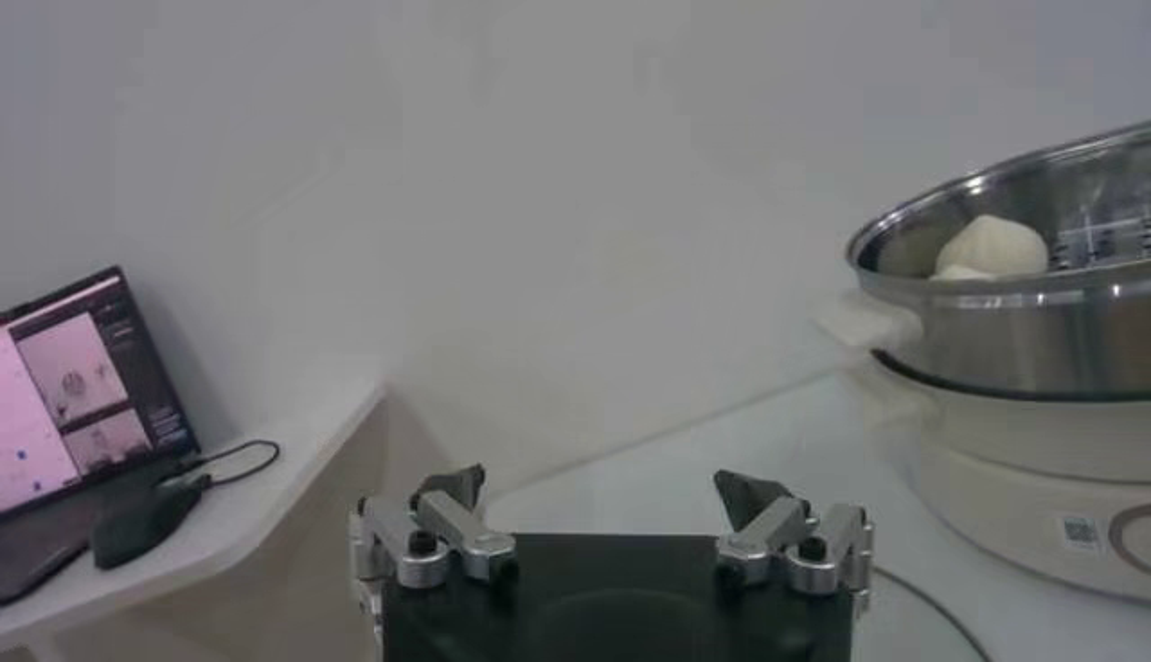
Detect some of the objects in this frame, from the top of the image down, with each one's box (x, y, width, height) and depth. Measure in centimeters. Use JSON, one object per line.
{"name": "stainless steel steamer pot", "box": [845, 122, 306, 279], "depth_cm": 29.9}
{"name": "white electric cooker", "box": [820, 122, 331, 479], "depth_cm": 32.8}
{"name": "black laptop", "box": [0, 268, 198, 336], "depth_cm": 73.3}
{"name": "black computer mouse", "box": [90, 477, 120, 93], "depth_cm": 49.1}

